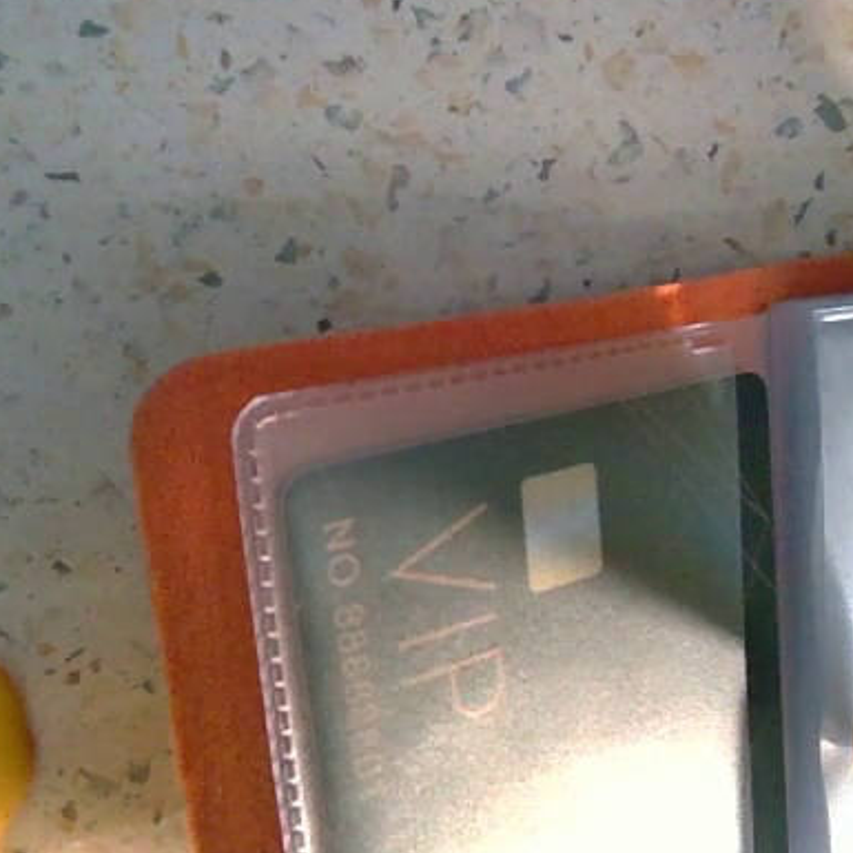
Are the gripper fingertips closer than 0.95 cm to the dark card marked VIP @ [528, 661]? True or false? False.
